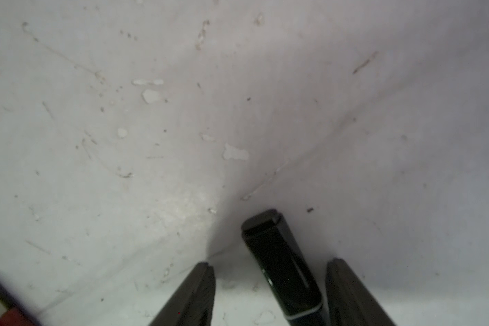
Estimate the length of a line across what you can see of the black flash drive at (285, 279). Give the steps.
Actual span ≈ 1.6 cm
Opposite edges: (270, 287), (308, 268)
Apparent span = √((308 − 270)² + (287 − 268)²) = 42 px
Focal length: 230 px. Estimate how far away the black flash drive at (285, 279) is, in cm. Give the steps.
Depth = focal length × actual span ÷ apparent span = 230 × 1.6 ÷ 42 = 8.8 cm
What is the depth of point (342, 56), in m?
0.075
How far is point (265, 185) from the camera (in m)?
0.088
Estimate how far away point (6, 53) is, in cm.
8.2
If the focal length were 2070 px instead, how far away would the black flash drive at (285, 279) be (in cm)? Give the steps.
Depth = focal length × actual span ÷ apparent span = 2070 × 1.6 ÷ 42 = 78.9 cm
